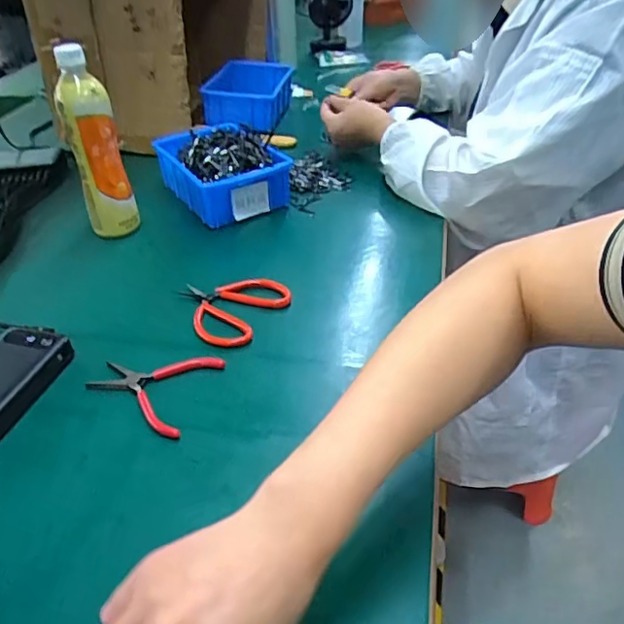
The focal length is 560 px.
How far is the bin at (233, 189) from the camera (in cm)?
78.4
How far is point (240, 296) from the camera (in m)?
0.584
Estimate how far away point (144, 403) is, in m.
0.504
